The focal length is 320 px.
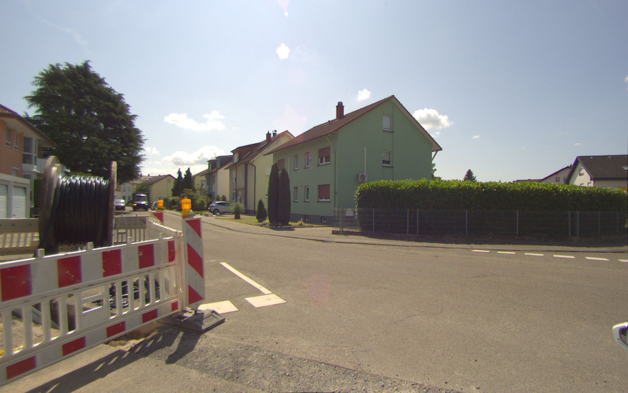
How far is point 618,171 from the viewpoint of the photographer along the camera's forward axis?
5486 centimetres

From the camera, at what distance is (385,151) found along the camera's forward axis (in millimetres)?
26092

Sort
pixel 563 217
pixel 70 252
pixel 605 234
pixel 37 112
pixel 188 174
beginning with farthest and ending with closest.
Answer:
pixel 188 174 > pixel 37 112 > pixel 605 234 > pixel 563 217 > pixel 70 252

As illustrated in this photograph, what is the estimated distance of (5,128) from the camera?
75.0 ft

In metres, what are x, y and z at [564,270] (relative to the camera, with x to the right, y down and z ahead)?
(5.26, 1.45, 6.83)

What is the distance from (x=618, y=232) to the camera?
53.4ft

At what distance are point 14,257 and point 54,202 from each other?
244 centimetres

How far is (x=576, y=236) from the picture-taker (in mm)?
13952

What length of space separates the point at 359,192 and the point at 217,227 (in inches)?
323

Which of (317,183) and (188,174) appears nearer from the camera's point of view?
(317,183)

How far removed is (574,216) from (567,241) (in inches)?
95.9

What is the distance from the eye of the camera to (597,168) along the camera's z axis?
56.8 m

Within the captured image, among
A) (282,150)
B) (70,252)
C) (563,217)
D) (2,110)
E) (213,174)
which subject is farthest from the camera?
(213,174)

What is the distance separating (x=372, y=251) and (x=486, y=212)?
7.89 m

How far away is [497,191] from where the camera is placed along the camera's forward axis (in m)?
14.3

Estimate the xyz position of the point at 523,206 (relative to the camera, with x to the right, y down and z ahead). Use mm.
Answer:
(9054, 321, 14076)

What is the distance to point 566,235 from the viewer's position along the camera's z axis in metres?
13.8

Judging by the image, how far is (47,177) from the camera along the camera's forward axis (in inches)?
276

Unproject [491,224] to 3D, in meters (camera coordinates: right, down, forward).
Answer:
(7.72, 1.10, 14.22)

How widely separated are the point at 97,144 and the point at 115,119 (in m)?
6.23

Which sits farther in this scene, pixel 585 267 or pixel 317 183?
pixel 317 183

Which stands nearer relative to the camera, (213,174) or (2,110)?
(2,110)

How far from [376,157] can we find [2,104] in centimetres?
2587
